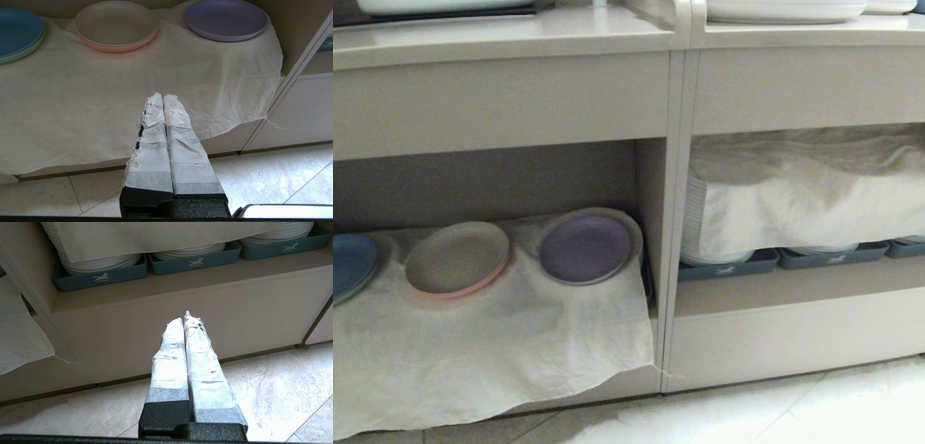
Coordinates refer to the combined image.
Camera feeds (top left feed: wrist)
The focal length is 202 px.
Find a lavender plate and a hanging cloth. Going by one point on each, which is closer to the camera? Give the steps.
Lavender plate: pixel (226, 19), depth ~ 51.8 cm
Hanging cloth: pixel (102, 101), depth ~ 41.9 cm
Compare the depths: 41.9 < 51.8
Closer: hanging cloth
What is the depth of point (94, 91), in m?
0.418
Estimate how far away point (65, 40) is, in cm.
46.0
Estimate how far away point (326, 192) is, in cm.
69.7
